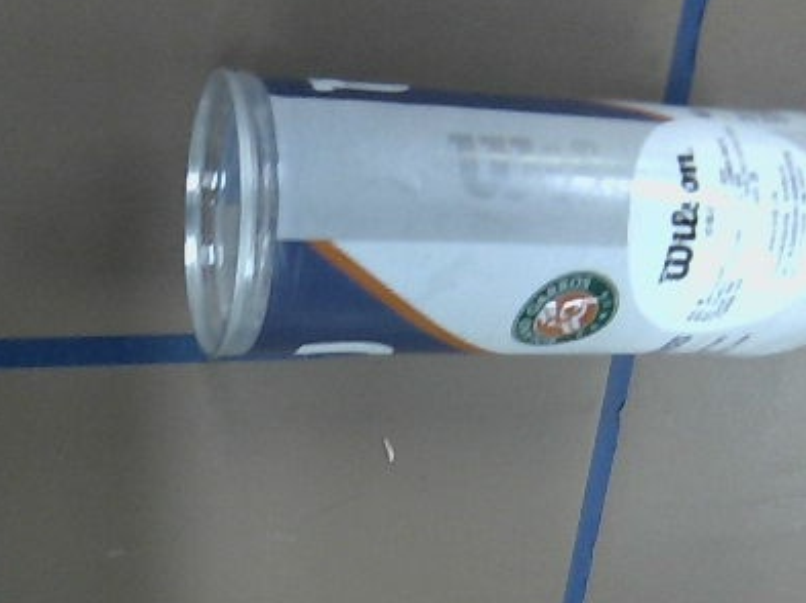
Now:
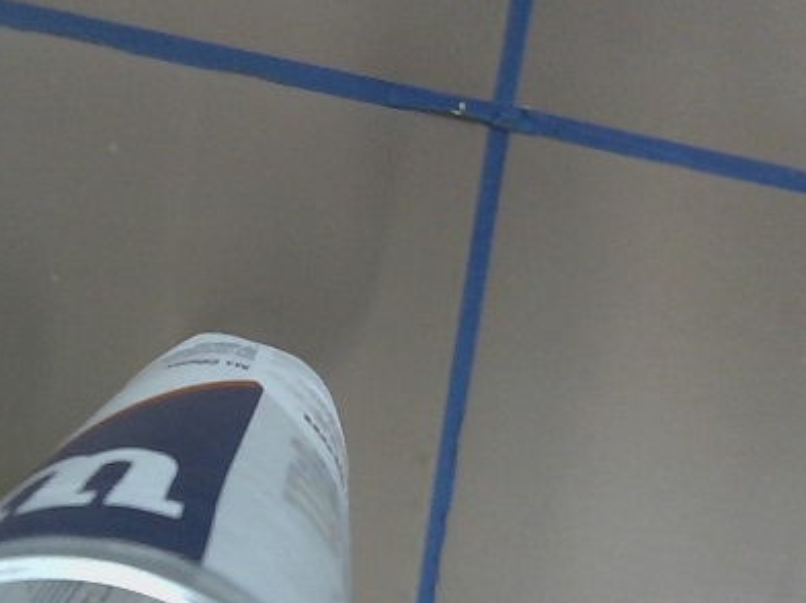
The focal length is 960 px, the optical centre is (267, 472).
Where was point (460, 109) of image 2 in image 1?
out of view
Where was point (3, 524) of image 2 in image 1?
moved
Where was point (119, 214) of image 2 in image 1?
out of view
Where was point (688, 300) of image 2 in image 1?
out of view
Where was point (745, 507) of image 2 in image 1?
out of view
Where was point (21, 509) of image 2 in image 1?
moved
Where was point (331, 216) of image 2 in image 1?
out of view
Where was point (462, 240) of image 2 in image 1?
out of view
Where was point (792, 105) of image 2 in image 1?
out of view
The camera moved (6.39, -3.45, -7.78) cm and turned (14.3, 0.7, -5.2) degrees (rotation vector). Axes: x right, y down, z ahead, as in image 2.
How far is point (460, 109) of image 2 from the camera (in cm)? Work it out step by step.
Match in image 1: out of view, so can't triangulate
Depth ≈ 39.4 cm
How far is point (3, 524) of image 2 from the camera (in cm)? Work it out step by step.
Match in image 1: it moved, so can't triangulate
Depth ≈ 14.4 cm
